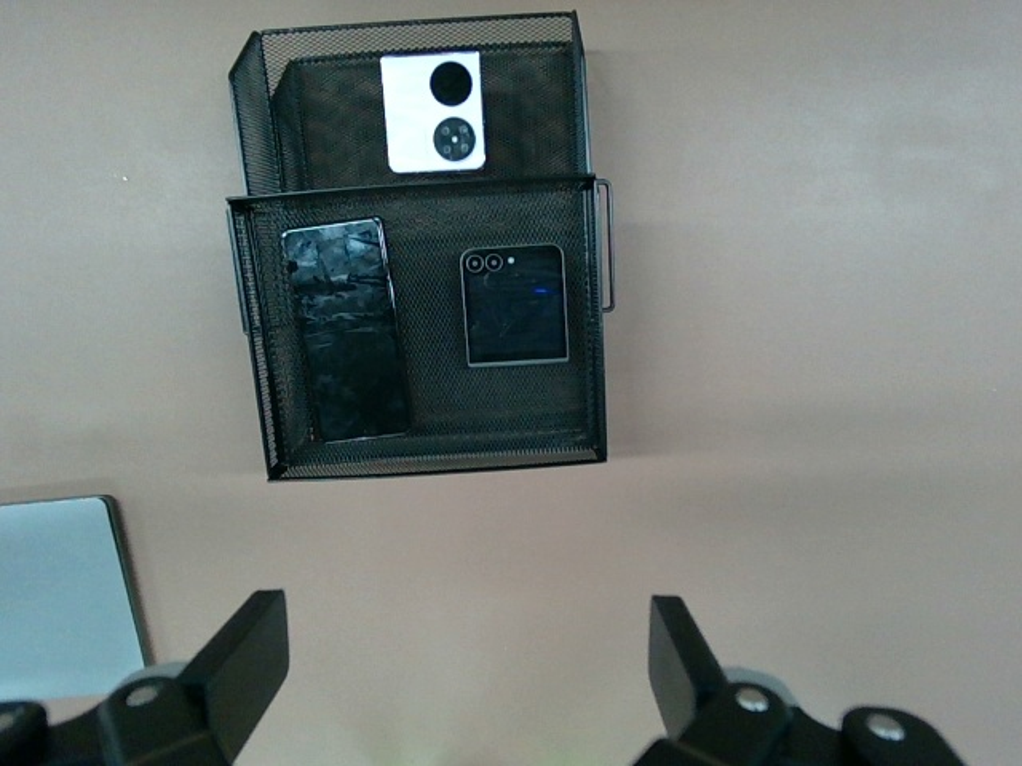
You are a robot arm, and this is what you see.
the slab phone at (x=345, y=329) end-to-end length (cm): 15.3
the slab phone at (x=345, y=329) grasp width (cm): 6.8
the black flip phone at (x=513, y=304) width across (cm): 7.0
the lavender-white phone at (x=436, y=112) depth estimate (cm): 47.0
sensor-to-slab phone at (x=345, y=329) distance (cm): 44.2
